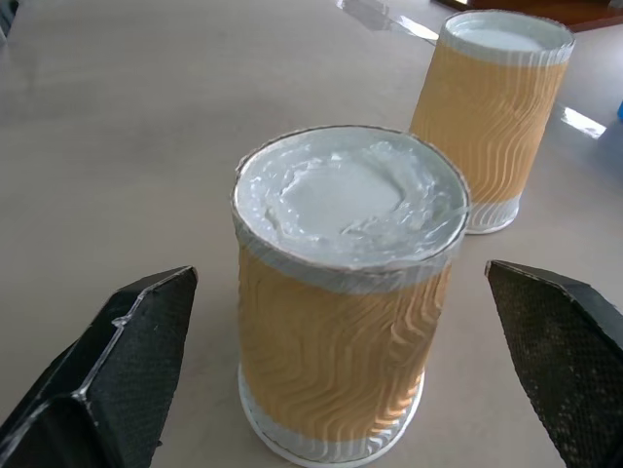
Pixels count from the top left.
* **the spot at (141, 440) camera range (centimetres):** 6.8
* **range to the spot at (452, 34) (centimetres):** 16.1
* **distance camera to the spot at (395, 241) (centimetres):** 8.2
